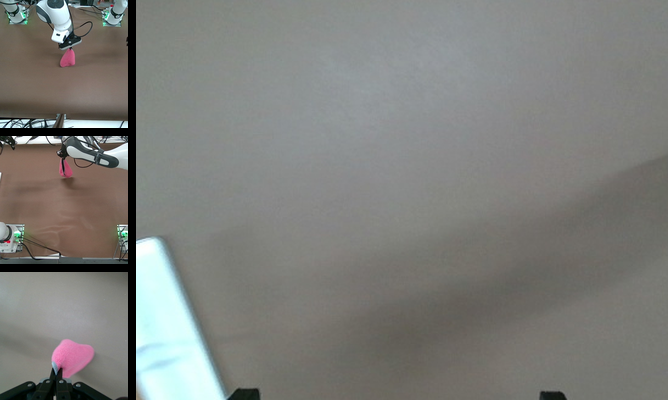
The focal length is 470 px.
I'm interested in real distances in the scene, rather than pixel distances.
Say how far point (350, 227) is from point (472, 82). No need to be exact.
8 in
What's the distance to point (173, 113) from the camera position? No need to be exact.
21 in
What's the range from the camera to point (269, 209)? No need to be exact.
21 in
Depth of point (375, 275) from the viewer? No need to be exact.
21 in
